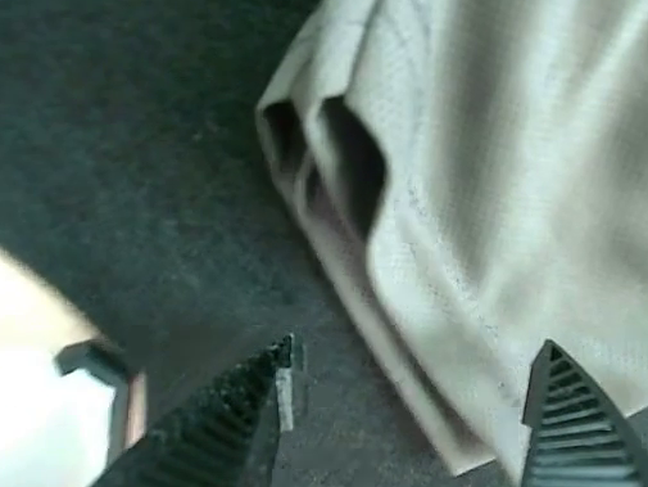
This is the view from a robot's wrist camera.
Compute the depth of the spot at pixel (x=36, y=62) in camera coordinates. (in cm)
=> 11.4
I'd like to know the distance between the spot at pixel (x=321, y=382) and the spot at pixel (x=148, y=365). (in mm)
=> 43
